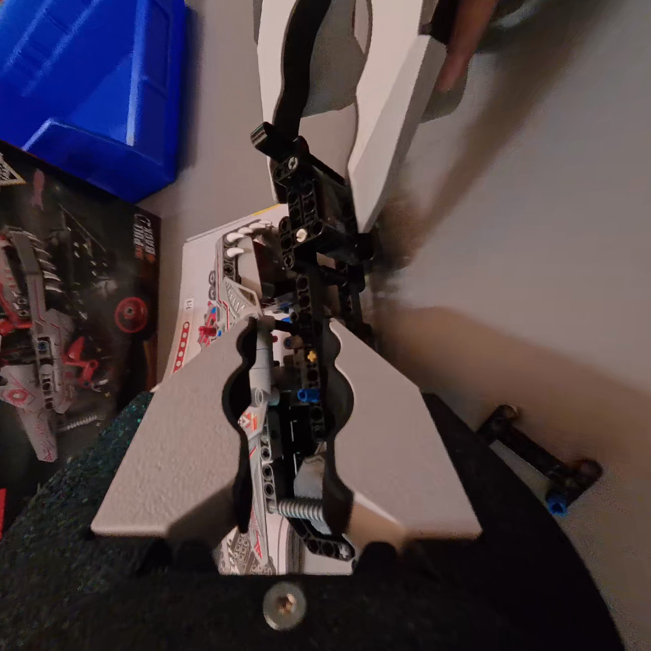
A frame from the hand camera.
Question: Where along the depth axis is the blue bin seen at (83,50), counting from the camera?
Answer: About 0.404 m.

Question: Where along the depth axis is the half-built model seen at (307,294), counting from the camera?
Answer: About 0.155 m.

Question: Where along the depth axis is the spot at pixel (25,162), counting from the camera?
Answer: About 0.238 m.

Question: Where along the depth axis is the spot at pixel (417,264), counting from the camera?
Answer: About 0.198 m.

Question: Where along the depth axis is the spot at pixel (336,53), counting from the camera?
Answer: About 0.183 m.

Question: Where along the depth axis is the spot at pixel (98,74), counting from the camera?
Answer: About 0.432 m.

